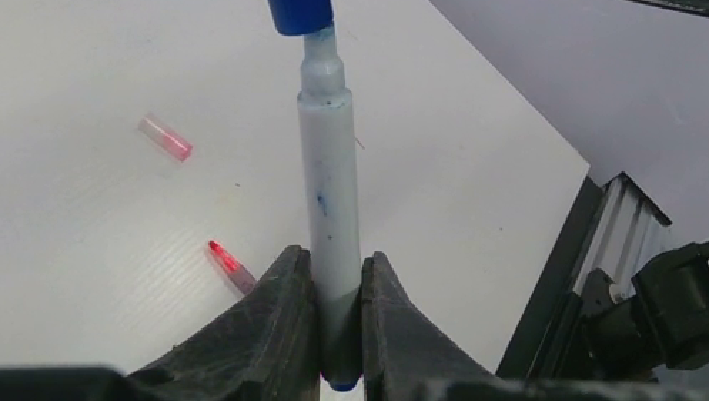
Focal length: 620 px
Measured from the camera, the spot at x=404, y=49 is 26.7 inches away.
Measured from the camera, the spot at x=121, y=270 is 14.5 inches away.
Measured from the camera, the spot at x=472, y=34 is 31.6 inches away.
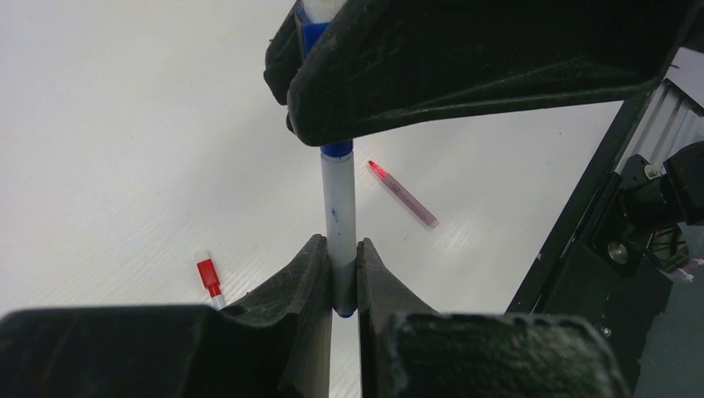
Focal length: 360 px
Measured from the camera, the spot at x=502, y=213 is 17.3 inches away.
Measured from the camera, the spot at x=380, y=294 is 3.4 inches away.
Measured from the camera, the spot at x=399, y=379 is 1.2 inches away.
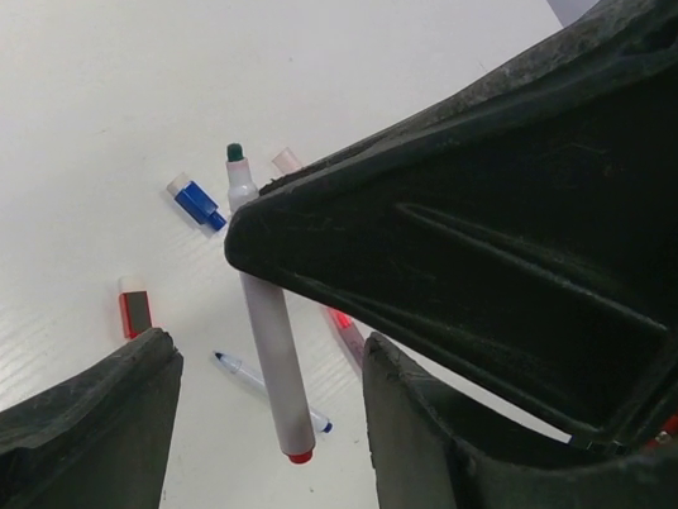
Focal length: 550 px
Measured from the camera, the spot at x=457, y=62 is 20.8 inches away.
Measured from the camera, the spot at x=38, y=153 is 11.3 inches away.
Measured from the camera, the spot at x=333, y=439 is 13.4 inches away.
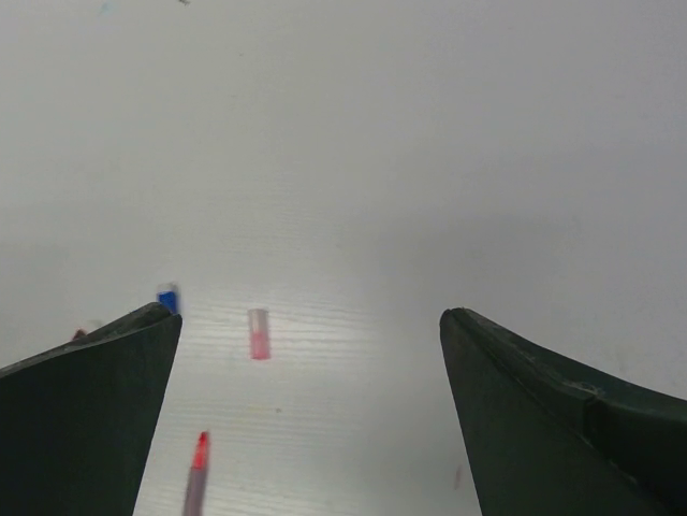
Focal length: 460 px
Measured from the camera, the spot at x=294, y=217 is 15.4 inches away.
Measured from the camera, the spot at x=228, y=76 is 16.8 inches away.
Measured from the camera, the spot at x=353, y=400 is 13.9 inches away.
